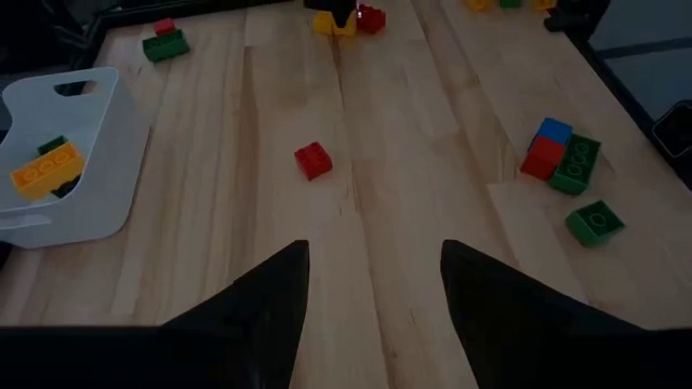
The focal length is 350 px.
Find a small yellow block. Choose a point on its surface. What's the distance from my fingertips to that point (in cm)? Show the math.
Where the fingertips would meet: pixel (380, 258), depth ≈ 11.0 cm
Small yellow block: pixel (56, 168), depth ≈ 36.8 cm
Ahead = object depth − fingertip depth = 36.8 − 11.0 = 25.8 cm
Right of the fingertips ≈ -32.0 cm
Down from the fingertips ≈ -5.0 cm
Total distance = √(ahead² + right² + down²) = √(25.8² + (-32.0)² + (-5.0)²) = 41.4 cm
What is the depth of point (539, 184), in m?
0.374
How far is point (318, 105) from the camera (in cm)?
46.7
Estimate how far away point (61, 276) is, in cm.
36.2
